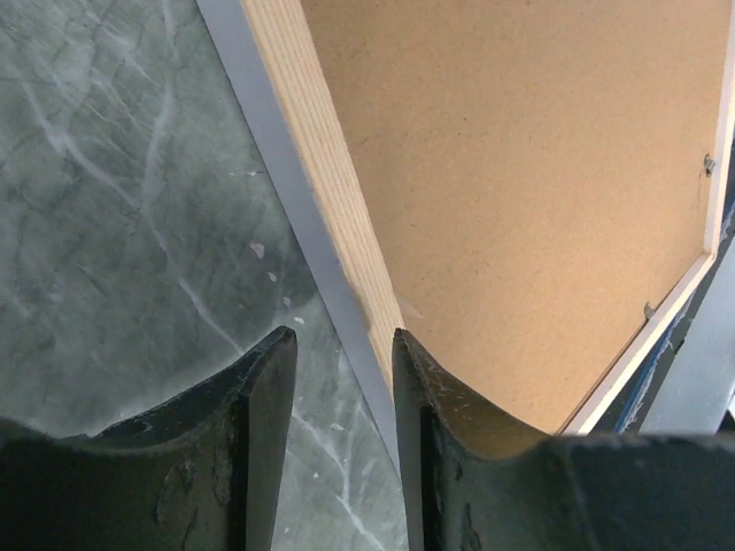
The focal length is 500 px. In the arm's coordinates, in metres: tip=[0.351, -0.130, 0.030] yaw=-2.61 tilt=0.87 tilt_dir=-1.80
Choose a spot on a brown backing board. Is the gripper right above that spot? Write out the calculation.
Brown backing board: pixel (527, 109)
Spot straight below the gripper: (303, 315)
Error right in the image ≈ 0.102 m
Error up in the image ≈ 0.067 m
Image right, in the arm's axes = (cos(yaw), sin(yaw)) = (cos(-2.61), sin(-2.61)) = (-0.862, -0.507)
Image up, in the arm's axes = (-sin(yaw), cos(yaw)) = (0.507, -0.862)
Move = error right × image right + error up × image up = 0.102 × (-0.862, -0.507) + 0.067 × (0.507, -0.862) = (-0.054, -0.109) m
Goal = tip + move = (0.351, -0.130) + (-0.054, -0.109) = (0.297, -0.239) m
Length of the move = √((-0.054)² + (-0.109)²) = 0.122 m
Lined up (within 0.02 m)? 0.122 ≥ 0.02, so no
